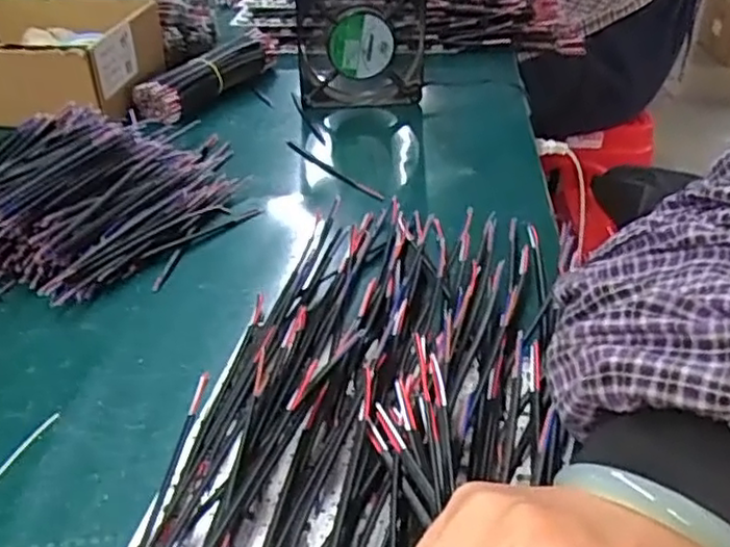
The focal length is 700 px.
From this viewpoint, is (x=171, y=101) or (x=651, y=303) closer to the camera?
(x=651, y=303)

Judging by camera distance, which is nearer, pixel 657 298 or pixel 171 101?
pixel 657 298

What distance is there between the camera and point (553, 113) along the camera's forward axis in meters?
1.212

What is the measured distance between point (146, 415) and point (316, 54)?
1.984 feet

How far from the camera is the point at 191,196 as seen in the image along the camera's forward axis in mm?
537

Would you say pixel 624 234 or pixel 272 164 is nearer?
pixel 624 234

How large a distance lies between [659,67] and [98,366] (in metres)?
1.197

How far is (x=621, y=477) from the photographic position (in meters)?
0.242

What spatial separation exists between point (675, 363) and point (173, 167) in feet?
1.363

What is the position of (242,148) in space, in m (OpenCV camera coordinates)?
(-0.113, -0.115, 0.634)

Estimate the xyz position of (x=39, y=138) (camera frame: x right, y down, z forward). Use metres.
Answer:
(-0.256, -0.106, 0.530)

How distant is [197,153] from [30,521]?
369 mm

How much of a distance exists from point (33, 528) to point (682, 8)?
128.2 centimetres

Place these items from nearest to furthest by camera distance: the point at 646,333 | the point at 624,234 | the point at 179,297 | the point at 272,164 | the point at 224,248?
the point at 646,333 < the point at 624,234 < the point at 179,297 < the point at 224,248 < the point at 272,164

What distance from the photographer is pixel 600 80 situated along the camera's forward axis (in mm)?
1219

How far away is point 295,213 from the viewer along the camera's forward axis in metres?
0.531

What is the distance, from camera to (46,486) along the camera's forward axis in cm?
31.9

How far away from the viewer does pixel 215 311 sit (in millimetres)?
435

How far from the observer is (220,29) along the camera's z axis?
0.902m

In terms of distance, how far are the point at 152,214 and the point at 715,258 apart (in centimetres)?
36.3

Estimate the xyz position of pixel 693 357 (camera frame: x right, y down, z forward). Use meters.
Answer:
(0.116, 0.030, 0.263)

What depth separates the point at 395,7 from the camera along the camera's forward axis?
829mm

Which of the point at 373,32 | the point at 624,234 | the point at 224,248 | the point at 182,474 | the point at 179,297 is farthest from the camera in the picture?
the point at 373,32
